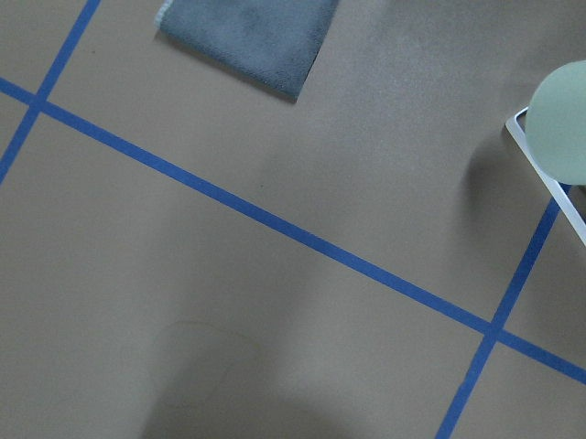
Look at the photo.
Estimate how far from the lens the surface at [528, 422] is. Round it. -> 31 centimeters.
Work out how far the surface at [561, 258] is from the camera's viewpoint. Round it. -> 32 centimeters.
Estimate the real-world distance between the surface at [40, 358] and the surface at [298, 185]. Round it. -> 24 centimeters.
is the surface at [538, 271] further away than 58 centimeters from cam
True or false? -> False.
